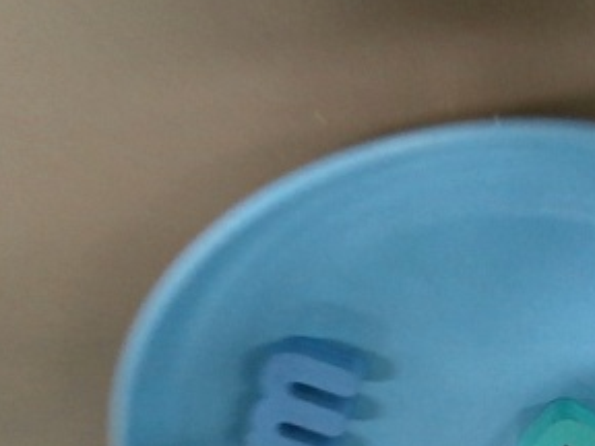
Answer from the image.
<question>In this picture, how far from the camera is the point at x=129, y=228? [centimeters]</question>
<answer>I'd say 20.0 centimeters.</answer>
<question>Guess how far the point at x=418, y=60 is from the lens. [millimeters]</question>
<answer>I'd estimate 168 millimeters.</answer>
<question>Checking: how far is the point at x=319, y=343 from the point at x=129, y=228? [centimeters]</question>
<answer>Roughly 5.3 centimeters in a straight line.</answer>
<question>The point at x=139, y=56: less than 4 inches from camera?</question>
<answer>No</answer>
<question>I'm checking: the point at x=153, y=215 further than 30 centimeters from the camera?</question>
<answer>No</answer>
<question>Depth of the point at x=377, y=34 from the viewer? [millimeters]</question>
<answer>That's 168 millimeters.</answer>
